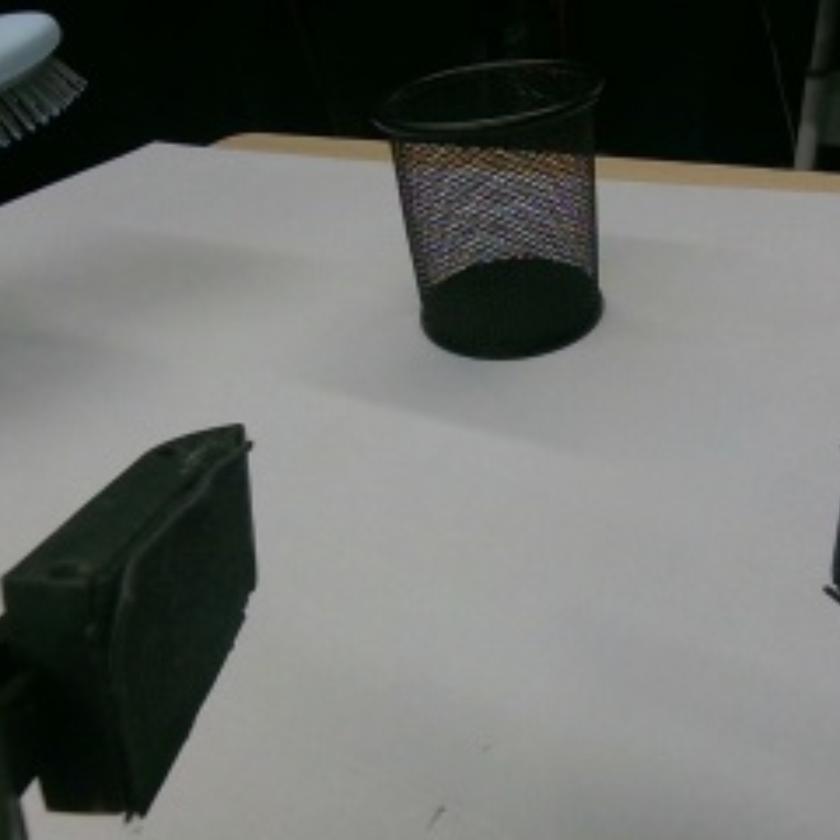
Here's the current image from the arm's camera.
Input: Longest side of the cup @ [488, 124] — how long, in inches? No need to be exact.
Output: 5 inches.
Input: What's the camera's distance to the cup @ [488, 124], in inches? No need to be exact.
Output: 10 inches.
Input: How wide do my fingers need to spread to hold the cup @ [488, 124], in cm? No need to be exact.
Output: 7 centimetres.
